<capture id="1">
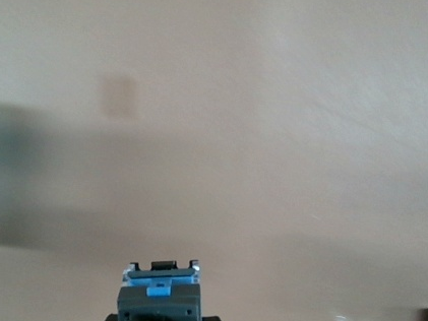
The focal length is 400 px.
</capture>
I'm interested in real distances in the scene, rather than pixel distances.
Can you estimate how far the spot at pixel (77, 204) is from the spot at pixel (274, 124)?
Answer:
15.9 centimetres
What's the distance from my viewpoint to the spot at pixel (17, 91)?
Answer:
28.4 centimetres
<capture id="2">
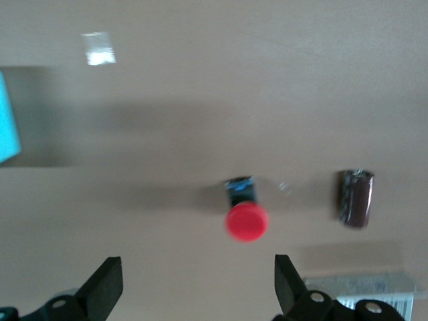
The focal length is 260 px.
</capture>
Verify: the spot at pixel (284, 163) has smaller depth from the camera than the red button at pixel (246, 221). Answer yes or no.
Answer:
no
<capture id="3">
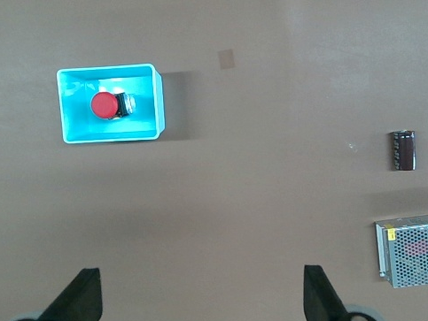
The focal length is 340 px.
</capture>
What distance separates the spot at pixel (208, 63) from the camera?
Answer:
54.5 centimetres
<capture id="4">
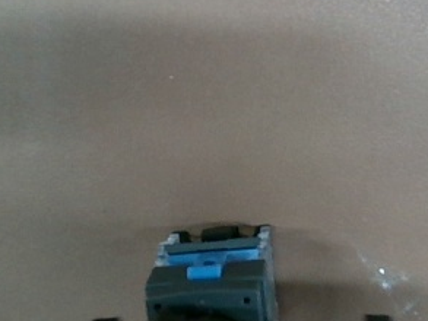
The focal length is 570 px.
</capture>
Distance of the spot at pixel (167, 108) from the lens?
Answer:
16.0 centimetres
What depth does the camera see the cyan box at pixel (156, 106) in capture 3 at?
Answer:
49.7 centimetres
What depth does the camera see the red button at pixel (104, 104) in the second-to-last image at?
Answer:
49.2 centimetres
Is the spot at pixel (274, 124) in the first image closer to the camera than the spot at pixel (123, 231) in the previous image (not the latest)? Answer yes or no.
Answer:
yes
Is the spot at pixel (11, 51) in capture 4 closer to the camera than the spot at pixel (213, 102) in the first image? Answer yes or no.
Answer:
yes
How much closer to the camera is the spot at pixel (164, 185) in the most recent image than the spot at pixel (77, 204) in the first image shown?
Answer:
12.7 centimetres
